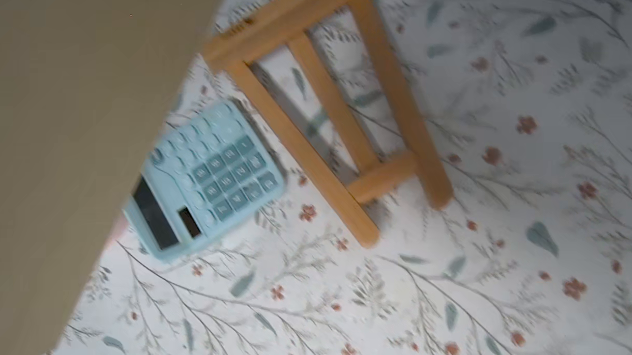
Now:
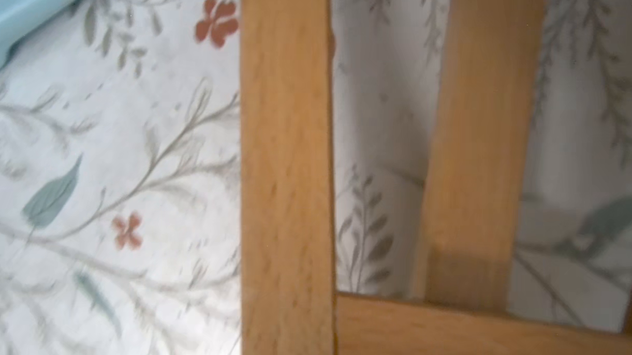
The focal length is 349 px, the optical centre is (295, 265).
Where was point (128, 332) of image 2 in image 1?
[280, 334]
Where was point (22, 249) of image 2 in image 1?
[230, 306]
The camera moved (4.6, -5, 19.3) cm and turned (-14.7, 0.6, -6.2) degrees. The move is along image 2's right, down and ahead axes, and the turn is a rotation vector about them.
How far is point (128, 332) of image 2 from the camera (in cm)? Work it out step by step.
In image 1: (280, 334)
Lens distortion: small
Corrected for the turn = (280, 334) rotated by (14.7, -0.6, 6.2) degrees = (274, 242)
Disparity in x = 274 − 128 = 146 px
Pixels from centre = 274 − 295 = -21 px
Depth = (focal length × move right − pixels from centre × move ahead) / disparity = (349 × 4.6 − (-21) × 19.3) / 146 = (1605.4 − (-405.3)) / 146 = 2010.7 / 146 = 13.8 cm
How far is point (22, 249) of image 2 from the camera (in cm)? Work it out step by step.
In image 1: (230, 306)
Lens distortion: small
Corrected for the turn = (230, 306) rotated by (14.7, -0.6, 6.2) degrees = (227, 209)
Disparity in x = 227 − 22 = 205 px
Pixels from centre = 227 − 295 = -68 px
Depth = (focal length × move right − pixels from centre × move ahead) / disparity = (349 × 4.6 − (-68) × 19.3) / 205 = (1605.4 − (-1312.4)) / 205 = 2917.8 / 205 = 14.2 cm
